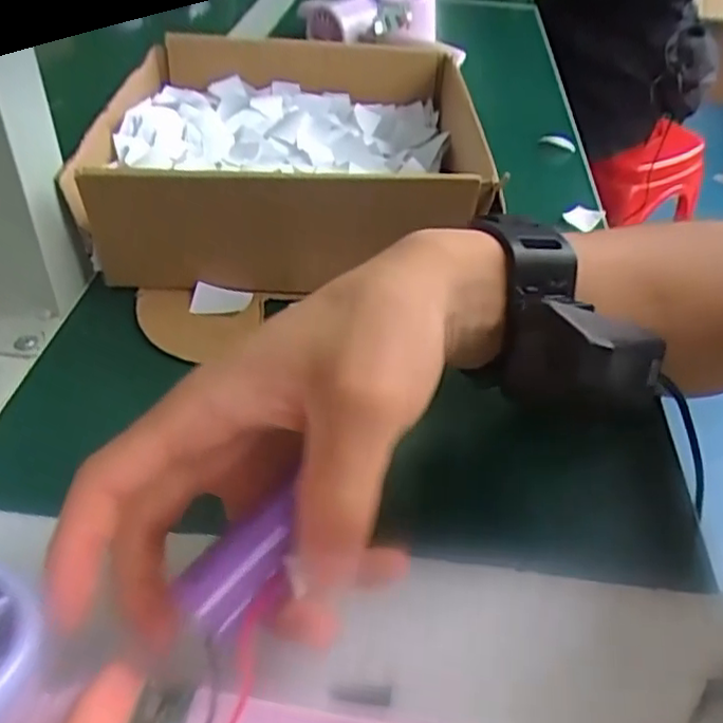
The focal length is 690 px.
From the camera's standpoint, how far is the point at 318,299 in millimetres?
212

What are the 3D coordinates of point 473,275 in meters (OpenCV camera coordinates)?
(0.038, -0.029, 0.238)

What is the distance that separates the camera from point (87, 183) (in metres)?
0.323

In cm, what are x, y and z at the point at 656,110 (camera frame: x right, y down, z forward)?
(53.3, -45.3, 125.4)

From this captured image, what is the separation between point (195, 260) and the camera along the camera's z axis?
1.168ft

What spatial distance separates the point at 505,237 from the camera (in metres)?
0.253

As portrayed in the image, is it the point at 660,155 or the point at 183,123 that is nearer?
the point at 183,123

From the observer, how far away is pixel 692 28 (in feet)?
4.095

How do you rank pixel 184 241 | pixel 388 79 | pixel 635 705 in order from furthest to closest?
1. pixel 388 79
2. pixel 184 241
3. pixel 635 705

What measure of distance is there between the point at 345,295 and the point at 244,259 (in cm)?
15.8

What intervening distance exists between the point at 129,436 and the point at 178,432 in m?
0.015

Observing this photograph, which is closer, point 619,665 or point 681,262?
point 619,665

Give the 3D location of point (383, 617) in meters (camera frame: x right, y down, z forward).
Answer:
(0.007, 0.086, 0.233)

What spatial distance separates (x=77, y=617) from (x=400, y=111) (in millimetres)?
391

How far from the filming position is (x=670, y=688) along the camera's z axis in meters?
0.226

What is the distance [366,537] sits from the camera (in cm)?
18.4

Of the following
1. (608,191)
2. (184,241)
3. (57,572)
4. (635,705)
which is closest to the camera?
(57,572)

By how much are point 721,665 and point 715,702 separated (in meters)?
0.014

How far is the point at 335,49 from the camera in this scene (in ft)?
1.553

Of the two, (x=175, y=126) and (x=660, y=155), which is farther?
(x=660, y=155)

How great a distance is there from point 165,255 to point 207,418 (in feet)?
0.606

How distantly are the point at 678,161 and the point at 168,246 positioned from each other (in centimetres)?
124.6

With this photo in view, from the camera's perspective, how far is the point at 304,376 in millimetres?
194
